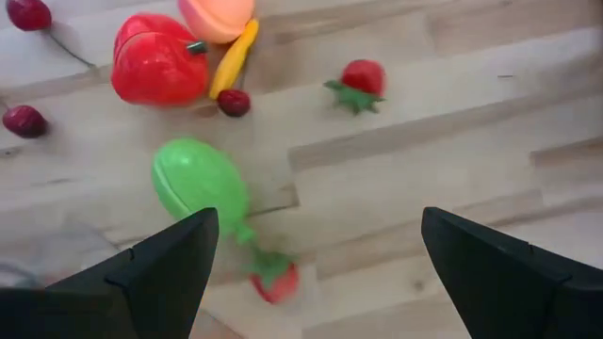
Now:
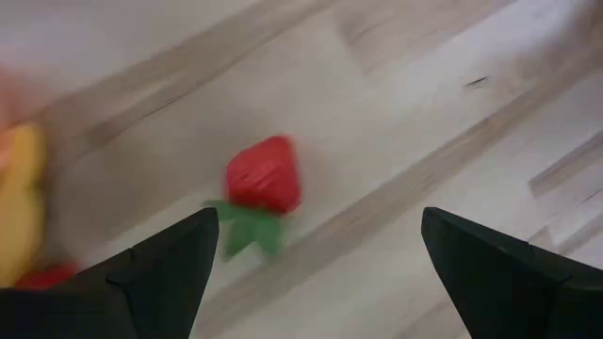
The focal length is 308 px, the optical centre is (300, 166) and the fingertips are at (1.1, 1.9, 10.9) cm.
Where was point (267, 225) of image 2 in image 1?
[361, 96]
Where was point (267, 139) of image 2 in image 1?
[368, 60]
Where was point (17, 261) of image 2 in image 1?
[226, 80]
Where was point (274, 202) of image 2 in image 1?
[366, 87]
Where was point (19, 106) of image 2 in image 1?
[253, 12]
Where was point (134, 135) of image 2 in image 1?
[301, 42]
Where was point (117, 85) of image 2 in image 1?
[302, 16]
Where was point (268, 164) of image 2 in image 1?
[366, 69]
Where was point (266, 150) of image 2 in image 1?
[366, 64]
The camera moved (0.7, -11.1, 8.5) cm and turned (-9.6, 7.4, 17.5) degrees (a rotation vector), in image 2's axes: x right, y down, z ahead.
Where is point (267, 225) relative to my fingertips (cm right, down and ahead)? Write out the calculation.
Match in image 1: (361, 96)
Lens distortion: small
Without the rotation = (361, 96) rotated by (9.6, -7.4, -17.5) degrees = (290, 31)
Disparity in y = 31 − 225 = -194 px
Pixels from centre = 31 − 166 = -135 px
Depth = (focal length × move down − pixels from centre × move ahead) ÷ disparity = (308 × (-11.1) − (-135) × 8.5) ÷ (-194) = (-3418.8 − (-1147.5)) ÷ (-194) = -2271.3 ÷ (-194) = 11.7 cm
Right of the camera = (x − centre x) × depth ÷ focal length = (267 − 300) × 11.7 ÷ 308 = -1.3 cm
Down from the camera = (y − centre y) × depth ÷ focal length = (225 − 166) × 11.7 ÷ 308 = 2.2 cm
Offset = (right, down, depth) − fingertips = (-1.3, 2.2, 11.7) − (1.1, 1.9, 10.9) = (-2.4, 0.3, 0.8) cm
Between the fingers? maybe
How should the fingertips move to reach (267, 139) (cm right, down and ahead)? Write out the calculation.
Match in image 1: (368, 60)
Lens distortion: small
Without the rotation = (368, 60) rotated by (9.6, -7.4, -17.5) degrees = (286, -10)
Disparity in y = -10 − 139 = -149 px
Pixels from centre = -10 − 166 = -176 px
Depth = (focal length × move down − pixels from centre × move ahead) ÷ disparity = (308 × (-11.1) − (-176) × 8.5) ÷ (-149) = (-3418.8 − (-1496)) ÷ (-149) = -1922.8 ÷ (-149) = 12.9 cm
Right of the camera = (x − centre x) × depth ÷ focal length = (267 − 300) × 12.9 ÷ 308 = -1.4 cm
Down from the camera = (y − centre y) × depth ÷ focal length = (139 − 166) × 12.9 ÷ 308 = -1.1 cm
Offset = (right, down, depth) − fingertips = (-1.4, -1.1, 12.9) − (1.1, 1.9, 10.9) = (-2.5, -3.0, 2.0) cm
Between the fingers? no
